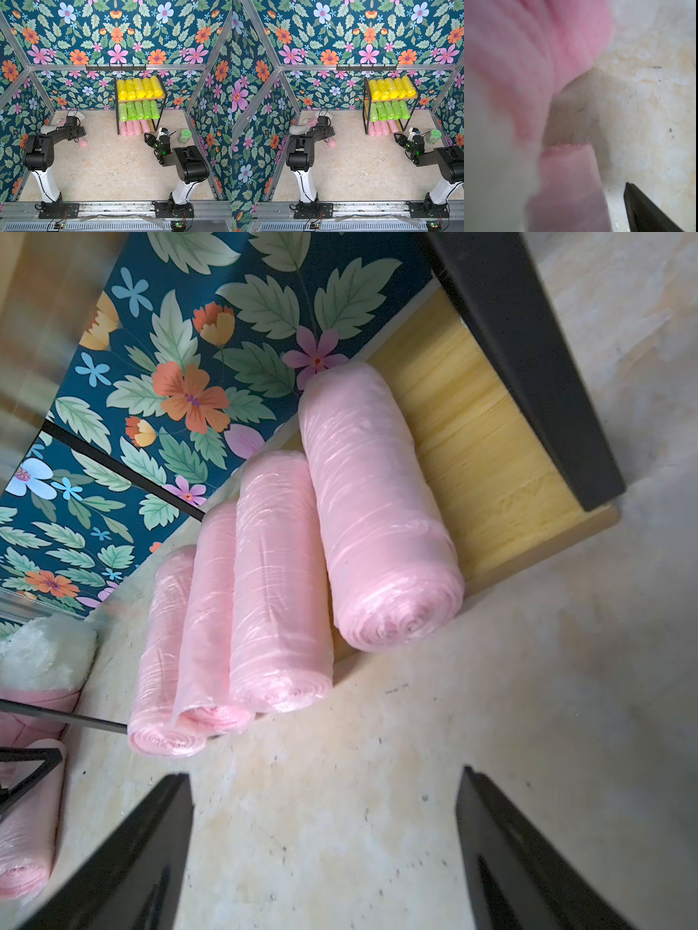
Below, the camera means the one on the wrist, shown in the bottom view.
Input: Give the lateral move that would center the gripper on the bottom board @ (480, 431). (Unit: meters)
Output: right by 0.077
Input: Depth estimate for the bottom board @ (480, 431), please. (Unit: meters)
Output: 0.184
Input: Which way, up or down in its own camera frame, should the end effector shift to point directly at the bottom board @ (480, 431)?
Output: up
